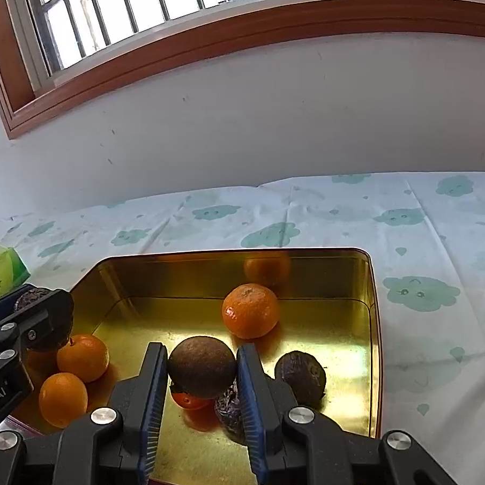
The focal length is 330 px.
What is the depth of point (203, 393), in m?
0.113
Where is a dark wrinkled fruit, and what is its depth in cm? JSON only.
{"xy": [297, 367], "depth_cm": 17.3}
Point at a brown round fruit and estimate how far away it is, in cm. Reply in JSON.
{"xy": [201, 365], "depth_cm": 11.2}
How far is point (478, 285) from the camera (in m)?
0.203
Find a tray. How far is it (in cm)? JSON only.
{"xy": [133, 302], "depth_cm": 31.5}
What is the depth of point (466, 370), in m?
0.153
